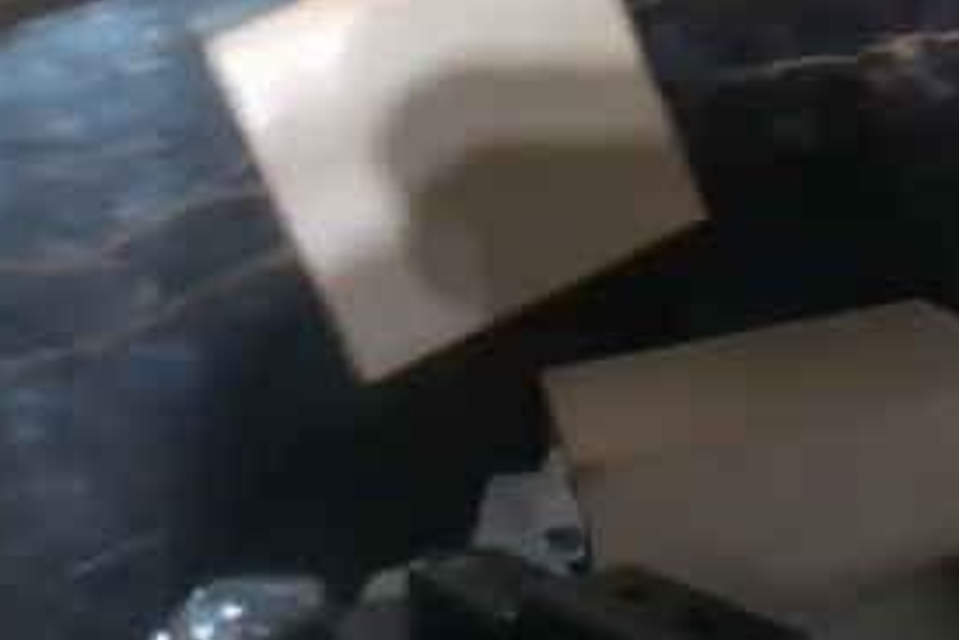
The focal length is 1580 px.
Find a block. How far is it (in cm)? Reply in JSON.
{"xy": [439, 89], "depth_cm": 24.2}
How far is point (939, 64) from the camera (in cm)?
31.9
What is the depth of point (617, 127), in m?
0.248
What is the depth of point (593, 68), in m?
0.246
